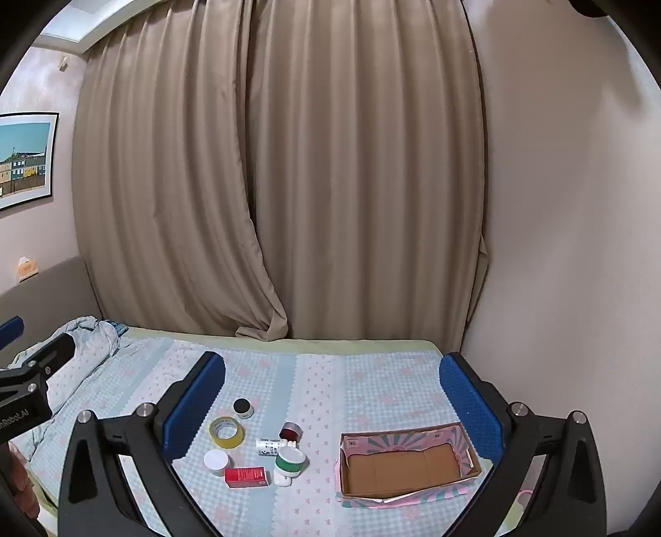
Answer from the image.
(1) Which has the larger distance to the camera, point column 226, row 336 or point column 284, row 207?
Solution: Point column 226, row 336
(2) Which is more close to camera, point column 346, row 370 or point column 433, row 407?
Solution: Point column 433, row 407
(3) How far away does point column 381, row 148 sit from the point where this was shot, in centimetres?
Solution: About 82.7 centimetres
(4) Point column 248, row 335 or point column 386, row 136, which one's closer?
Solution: Point column 386, row 136
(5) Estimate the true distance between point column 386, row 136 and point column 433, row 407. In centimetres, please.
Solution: About 93.5 centimetres
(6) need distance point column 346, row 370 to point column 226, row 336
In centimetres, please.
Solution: About 62.6 centimetres
